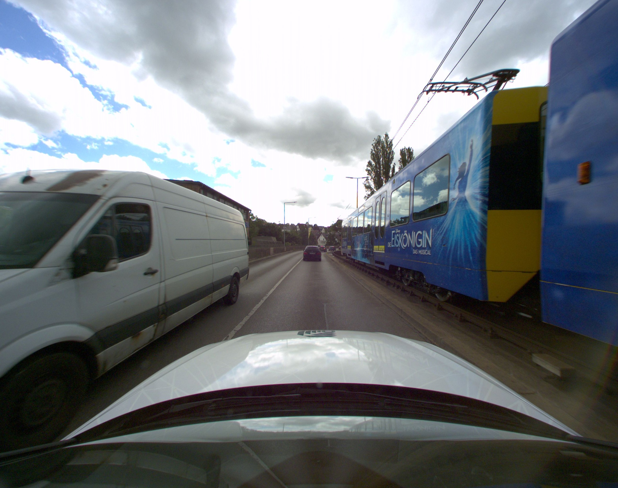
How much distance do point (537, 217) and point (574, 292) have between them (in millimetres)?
790

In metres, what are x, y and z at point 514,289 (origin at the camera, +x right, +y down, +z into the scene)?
(2.37, 0.55, 2.72)

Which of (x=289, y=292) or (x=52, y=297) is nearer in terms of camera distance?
(x=52, y=297)

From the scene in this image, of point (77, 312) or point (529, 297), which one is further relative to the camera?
point (529, 297)

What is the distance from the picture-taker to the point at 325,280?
995 cm

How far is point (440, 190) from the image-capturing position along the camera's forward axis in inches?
172

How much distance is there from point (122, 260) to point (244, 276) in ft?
14.5

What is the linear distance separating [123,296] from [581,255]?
445cm

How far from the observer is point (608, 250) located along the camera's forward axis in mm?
1841

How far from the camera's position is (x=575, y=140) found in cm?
212

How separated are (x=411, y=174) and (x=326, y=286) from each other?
468 centimetres

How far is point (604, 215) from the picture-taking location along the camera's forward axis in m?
1.88

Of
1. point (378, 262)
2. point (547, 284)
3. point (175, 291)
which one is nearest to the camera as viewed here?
point (547, 284)

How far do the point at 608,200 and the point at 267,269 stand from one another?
45.2 feet

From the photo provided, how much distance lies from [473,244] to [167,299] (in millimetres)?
4689

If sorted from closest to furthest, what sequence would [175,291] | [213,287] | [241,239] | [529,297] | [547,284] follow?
[547,284] → [529,297] → [175,291] → [213,287] → [241,239]

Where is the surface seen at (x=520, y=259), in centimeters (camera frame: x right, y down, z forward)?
(235, 19, 263)

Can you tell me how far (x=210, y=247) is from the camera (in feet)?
15.4

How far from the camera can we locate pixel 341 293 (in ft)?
23.7

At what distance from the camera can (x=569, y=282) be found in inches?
83.7

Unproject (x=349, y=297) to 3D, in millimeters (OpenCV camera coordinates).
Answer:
(1053, 1570, 6706)

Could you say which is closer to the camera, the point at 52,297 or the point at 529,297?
the point at 52,297

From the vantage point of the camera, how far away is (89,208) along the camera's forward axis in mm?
3070
